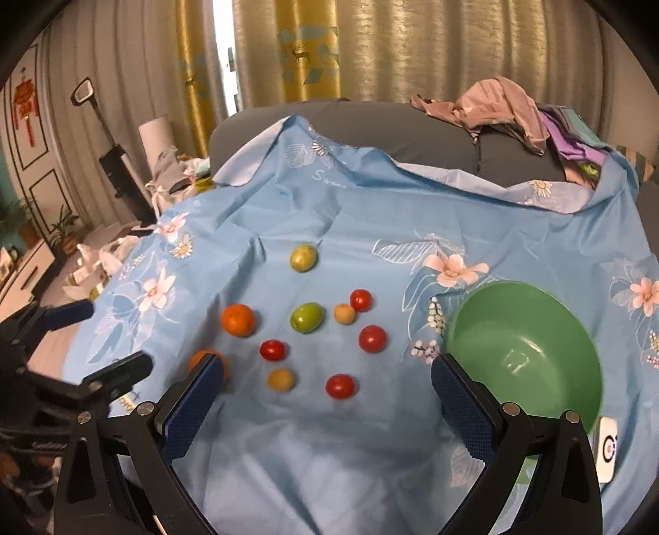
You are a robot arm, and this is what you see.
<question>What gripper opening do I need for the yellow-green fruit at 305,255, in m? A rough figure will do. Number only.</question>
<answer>0.04</answer>
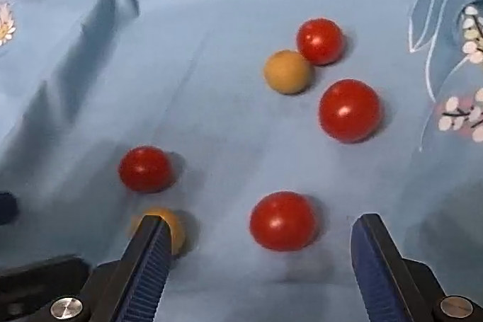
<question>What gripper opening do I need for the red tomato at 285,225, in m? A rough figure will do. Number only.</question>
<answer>0.03</answer>
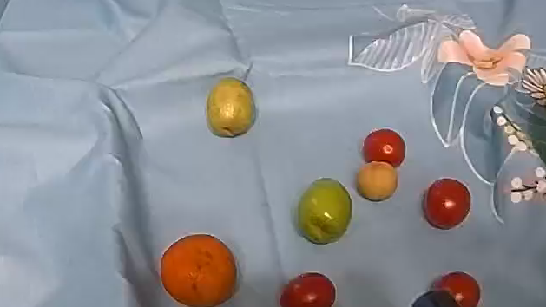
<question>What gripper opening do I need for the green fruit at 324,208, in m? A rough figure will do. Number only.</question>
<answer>0.03</answer>
